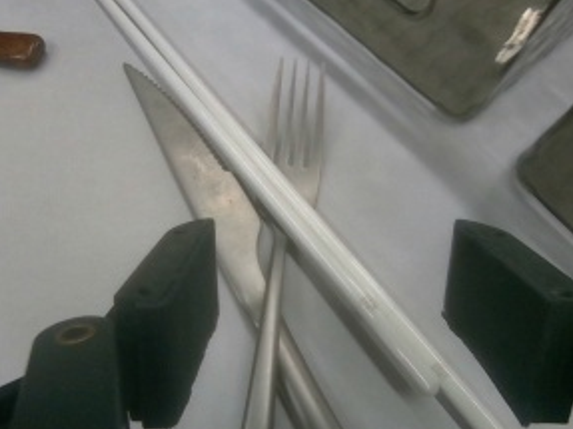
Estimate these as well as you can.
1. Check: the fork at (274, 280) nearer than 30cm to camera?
yes
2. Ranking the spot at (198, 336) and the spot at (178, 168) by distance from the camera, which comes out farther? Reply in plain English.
The spot at (178, 168) lies farther out.
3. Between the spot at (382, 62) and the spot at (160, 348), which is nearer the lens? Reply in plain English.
Should be the spot at (160, 348).
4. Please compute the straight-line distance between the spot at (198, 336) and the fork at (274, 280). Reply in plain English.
I'd say 7.1cm.
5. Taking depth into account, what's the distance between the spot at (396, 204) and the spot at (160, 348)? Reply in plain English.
Somewhere around 12.1cm.
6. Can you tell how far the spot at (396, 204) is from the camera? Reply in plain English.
16.8cm.
